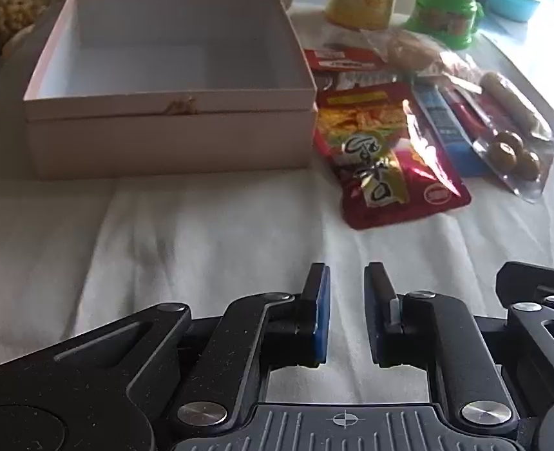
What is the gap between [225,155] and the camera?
33.3cm

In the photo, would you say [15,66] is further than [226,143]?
Yes

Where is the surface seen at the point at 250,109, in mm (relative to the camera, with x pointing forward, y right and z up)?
(313, -18, 76)

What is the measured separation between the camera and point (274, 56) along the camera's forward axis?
1.333 ft

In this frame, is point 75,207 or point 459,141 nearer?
point 75,207

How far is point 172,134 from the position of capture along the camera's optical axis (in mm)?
317

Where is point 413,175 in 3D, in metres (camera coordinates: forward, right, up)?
(0.333, 0.097, 0.035)

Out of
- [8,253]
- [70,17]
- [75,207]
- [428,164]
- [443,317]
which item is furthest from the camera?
[70,17]

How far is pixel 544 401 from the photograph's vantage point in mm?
69

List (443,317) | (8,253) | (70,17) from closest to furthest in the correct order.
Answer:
(443,317) < (8,253) < (70,17)

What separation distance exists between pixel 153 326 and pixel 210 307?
17.5 centimetres

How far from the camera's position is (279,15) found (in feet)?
1.236

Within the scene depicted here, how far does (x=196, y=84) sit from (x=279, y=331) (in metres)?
0.348

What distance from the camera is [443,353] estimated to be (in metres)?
0.079

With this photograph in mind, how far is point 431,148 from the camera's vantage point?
0.356 meters

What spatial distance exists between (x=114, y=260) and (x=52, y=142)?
96mm

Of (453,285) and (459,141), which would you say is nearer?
(453,285)

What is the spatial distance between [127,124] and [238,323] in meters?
0.247

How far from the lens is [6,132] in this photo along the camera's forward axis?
346 millimetres

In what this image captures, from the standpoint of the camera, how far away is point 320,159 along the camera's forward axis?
360 mm

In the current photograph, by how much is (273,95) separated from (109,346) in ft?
0.813

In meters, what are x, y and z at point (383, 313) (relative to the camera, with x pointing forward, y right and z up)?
(0.113, 0.025, -0.021)

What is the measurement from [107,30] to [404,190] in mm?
331
